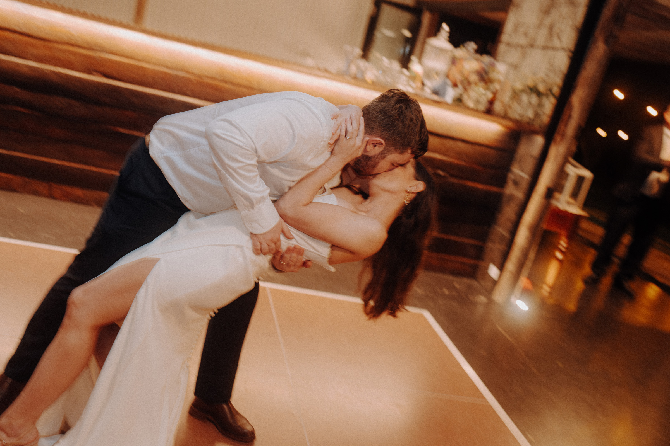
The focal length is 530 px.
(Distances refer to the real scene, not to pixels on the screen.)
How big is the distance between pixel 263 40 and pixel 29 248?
3633 millimetres

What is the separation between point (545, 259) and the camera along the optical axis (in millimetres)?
5492

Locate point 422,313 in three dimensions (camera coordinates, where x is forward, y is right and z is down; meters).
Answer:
(3.46, 0.58, 0.59)

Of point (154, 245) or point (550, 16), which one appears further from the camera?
point (550, 16)

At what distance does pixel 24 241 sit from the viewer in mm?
2932

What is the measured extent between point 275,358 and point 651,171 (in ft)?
13.0

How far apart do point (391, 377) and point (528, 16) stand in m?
3.07

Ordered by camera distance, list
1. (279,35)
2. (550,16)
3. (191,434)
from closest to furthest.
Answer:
(191,434) → (550,16) → (279,35)

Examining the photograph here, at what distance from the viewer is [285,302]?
302 centimetres

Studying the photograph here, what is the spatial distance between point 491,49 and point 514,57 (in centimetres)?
187

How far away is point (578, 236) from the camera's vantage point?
7070mm

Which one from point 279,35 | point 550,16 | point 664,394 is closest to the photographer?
point 664,394

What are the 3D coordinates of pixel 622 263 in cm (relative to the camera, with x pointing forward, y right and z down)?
(511, 279, 39)

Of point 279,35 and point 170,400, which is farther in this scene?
point 279,35

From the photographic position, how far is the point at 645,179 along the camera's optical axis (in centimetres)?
468

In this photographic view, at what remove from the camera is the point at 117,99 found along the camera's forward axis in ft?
11.5

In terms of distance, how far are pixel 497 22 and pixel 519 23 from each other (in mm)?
1813

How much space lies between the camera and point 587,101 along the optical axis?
373cm

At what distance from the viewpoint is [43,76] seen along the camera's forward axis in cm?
339

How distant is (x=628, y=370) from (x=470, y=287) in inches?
47.9

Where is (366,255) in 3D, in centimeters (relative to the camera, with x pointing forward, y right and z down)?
(175, 10, 11)

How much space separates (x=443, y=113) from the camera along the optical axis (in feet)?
12.9

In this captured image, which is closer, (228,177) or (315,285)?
(228,177)
